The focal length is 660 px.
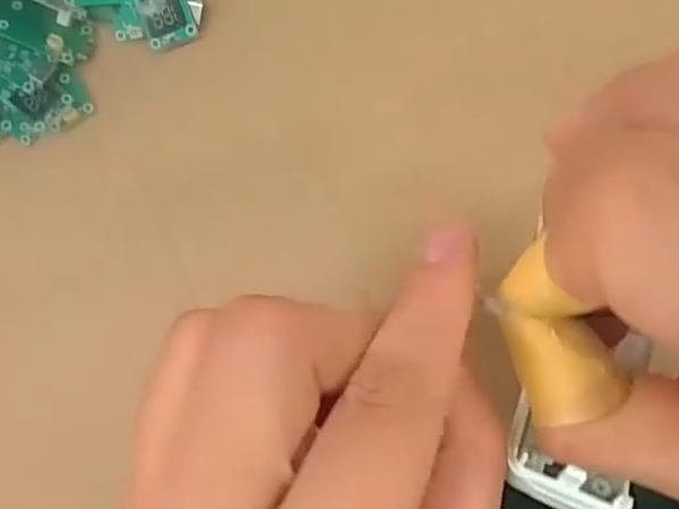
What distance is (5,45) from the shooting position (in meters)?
0.246

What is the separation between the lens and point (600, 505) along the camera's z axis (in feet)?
0.434

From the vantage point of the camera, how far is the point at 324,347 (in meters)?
0.115

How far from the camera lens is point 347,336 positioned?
12.0cm

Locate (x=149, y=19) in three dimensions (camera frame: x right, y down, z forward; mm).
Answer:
(-70, -87, 239)

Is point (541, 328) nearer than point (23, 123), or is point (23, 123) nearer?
point (541, 328)

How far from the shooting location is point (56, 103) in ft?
0.802

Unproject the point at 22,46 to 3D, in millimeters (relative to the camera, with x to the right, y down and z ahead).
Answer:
(-122, -80, 246)

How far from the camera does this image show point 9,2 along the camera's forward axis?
24.6 centimetres

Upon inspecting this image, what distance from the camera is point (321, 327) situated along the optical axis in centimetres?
11.5

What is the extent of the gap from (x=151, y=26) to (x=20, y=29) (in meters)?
0.053

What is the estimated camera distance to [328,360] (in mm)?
116

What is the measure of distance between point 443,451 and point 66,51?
0.678 ft

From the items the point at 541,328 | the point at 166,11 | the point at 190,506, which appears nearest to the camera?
the point at 190,506

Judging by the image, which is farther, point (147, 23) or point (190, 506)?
point (147, 23)

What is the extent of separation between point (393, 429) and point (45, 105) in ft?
0.658

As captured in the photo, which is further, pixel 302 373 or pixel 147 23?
pixel 147 23

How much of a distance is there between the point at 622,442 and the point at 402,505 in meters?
0.045

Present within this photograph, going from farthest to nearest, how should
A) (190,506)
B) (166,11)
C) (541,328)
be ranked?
1. (166,11)
2. (541,328)
3. (190,506)

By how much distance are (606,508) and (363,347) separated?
0.058 m

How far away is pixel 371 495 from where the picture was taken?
0.103 metres

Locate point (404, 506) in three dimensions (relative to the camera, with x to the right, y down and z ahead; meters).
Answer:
(0.010, 0.040, 0.107)
